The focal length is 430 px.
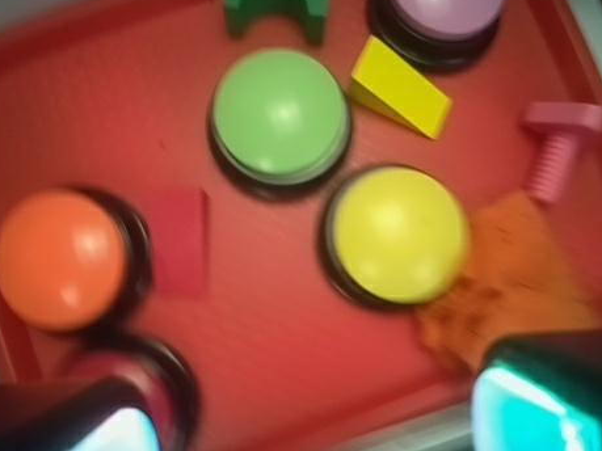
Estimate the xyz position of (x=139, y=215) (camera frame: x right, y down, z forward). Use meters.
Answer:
(-0.095, -0.006, 0.258)

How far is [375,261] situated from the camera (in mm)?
227

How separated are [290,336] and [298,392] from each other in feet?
0.11

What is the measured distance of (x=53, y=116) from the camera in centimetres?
27.2

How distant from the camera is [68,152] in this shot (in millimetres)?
268

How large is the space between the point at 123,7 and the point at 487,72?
0.779 feet

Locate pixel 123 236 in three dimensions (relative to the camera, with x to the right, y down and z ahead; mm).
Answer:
(-96, 6, 236)

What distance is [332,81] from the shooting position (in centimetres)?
24.0

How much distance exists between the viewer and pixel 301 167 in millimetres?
234

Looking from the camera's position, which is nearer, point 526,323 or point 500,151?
point 526,323

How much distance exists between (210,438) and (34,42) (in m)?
0.27

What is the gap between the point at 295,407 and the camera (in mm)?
245

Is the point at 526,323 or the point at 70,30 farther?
the point at 70,30

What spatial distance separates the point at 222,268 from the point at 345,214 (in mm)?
82

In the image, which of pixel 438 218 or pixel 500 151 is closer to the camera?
pixel 438 218

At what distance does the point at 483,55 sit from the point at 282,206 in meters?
0.17

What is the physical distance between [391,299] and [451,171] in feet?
0.32

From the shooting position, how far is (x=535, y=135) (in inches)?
10.90

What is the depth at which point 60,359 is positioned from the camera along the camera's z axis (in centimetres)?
24.5

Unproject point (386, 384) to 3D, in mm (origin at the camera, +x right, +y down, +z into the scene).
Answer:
(50, 94, 247)

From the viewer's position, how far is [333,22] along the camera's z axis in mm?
284
